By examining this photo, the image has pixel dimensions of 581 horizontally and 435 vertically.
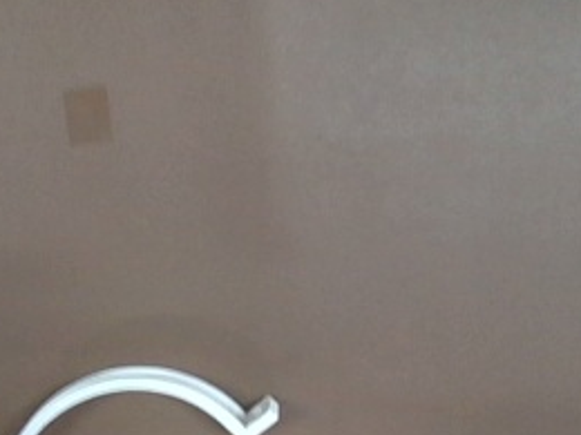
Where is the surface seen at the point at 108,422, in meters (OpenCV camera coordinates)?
(-0.105, 0.118, 0.484)

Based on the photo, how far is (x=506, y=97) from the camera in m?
0.504

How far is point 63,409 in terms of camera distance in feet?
1.559

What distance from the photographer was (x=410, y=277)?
503 millimetres

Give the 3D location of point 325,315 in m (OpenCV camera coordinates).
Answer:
(0.019, 0.056, 0.498)

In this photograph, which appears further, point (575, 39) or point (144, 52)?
point (575, 39)

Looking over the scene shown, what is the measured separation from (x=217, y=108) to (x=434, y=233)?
0.139m

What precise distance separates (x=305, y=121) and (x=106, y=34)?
11.6 centimetres

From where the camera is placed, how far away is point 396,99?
1.627 feet

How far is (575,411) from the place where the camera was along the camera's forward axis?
522mm

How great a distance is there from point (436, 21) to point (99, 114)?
0.187 metres

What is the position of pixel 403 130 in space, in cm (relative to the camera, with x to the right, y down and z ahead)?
(6.0, -4.6, 49.7)

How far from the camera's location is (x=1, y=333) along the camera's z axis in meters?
0.472

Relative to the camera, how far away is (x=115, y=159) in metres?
0.476

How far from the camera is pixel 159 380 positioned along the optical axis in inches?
18.63

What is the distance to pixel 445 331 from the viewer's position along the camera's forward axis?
508mm

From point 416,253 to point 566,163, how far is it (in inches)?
3.72

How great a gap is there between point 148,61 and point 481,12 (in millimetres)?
179

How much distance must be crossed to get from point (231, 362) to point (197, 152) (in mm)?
119

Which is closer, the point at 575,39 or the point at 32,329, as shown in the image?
the point at 32,329
